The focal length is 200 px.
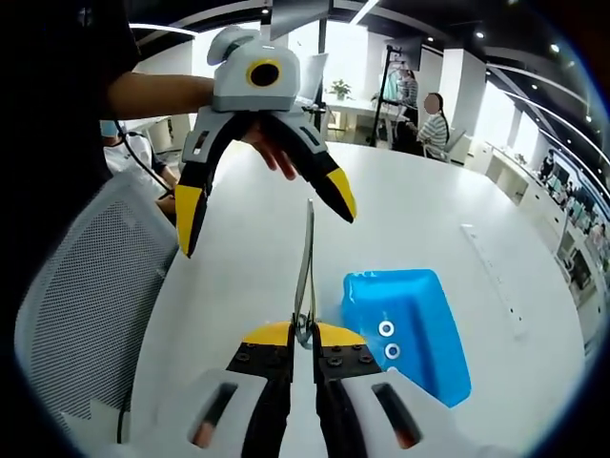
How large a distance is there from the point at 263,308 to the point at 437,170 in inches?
29.42

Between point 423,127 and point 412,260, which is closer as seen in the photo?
point 412,260

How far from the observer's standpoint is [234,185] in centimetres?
43.0

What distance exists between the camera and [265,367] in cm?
6.3

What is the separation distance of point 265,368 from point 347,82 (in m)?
3.353

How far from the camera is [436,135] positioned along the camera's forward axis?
1.555m

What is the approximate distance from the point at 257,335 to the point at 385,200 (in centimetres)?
40.3

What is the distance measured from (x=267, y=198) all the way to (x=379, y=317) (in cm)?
29.7

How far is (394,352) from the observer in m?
0.185

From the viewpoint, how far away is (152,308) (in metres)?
0.224

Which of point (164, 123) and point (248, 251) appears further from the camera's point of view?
point (164, 123)

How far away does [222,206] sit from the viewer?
37.0 cm

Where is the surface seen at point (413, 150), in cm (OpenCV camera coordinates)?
(121.2, -94.1, 191.1)

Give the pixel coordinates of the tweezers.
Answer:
(307, 259)

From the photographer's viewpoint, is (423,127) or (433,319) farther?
(423,127)

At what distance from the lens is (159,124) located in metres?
2.353

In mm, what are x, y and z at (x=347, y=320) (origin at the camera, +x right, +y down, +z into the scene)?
(44, 92, 197)

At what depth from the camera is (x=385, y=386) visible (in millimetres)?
50
